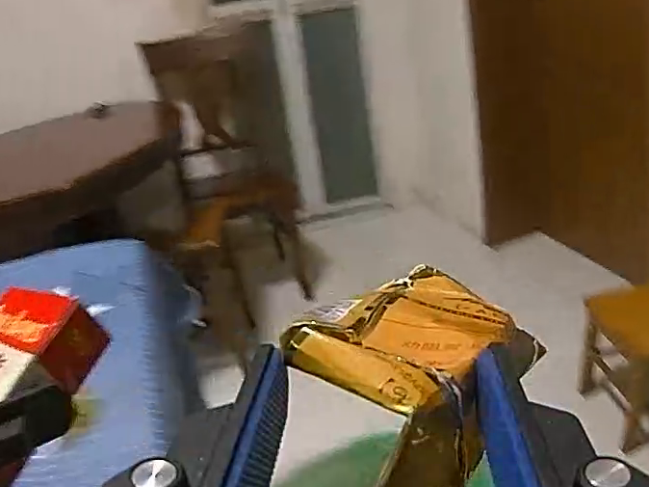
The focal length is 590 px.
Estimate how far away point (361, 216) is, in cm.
257.6
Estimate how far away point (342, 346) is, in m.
0.123
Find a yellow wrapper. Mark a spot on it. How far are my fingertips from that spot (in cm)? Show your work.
Where the fingertips would meet: at (391, 386), depth ≈ 12.9 cm
Yellow wrapper: at (403, 343), depth ≈ 12.7 cm
Forward = object depth − fingertip depth = 12.7 − 12.9 = -0.2 cm
Right of the fingertips ≈ 0.3 cm
Down from the fingertips ≈ -1.0 cm
Total distance = √(forward² + right² + down²) = √((-0.2)² + 0.3² + (-1.0)²) = 1.1 cm
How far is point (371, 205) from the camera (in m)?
2.642
